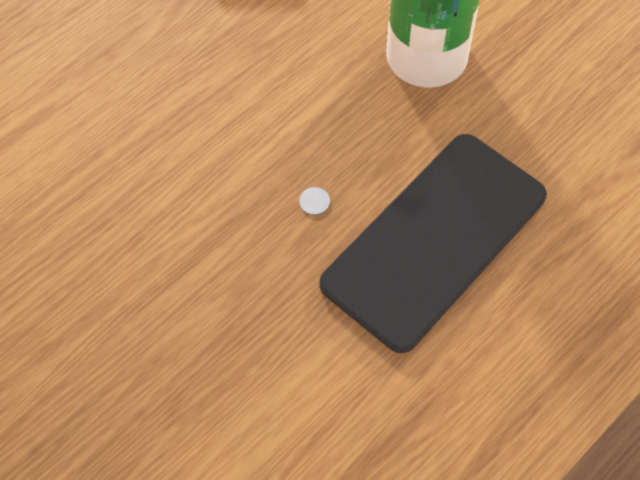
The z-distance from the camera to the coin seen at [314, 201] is 65 centimeters.
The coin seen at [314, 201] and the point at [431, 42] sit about 13 centimeters from each other.
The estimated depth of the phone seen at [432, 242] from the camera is 63 centimeters.
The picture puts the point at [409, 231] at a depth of 64 centimeters.
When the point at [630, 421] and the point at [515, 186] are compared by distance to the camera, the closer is the point at [515, 186].
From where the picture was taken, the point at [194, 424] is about 59 centimeters away.
